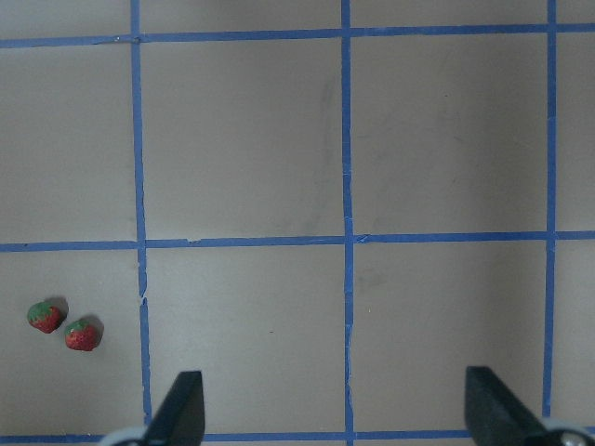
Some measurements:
<question>The strawberry @ (44, 316) sits on which side of the fingers, left or right?</question>
<answer>Left.</answer>
<question>If the gripper moves 68 centimetres in the direction it points, is it still short of the strawberry @ (44, 316), or not? Yes or no?</question>
<answer>No.</answer>
